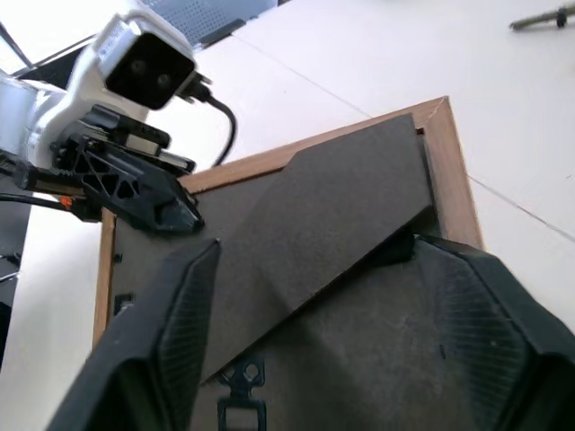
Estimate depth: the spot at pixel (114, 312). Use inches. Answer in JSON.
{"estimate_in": 5.9}
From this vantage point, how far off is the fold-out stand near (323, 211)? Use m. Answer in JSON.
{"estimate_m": 0.120}
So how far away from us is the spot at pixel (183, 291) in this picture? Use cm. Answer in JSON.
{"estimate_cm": 7.1}
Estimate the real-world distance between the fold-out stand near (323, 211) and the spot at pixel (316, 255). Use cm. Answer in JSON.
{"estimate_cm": 1.5}
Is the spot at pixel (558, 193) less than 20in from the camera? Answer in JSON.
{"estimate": true}
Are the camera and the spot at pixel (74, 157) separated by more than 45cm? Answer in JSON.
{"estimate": false}
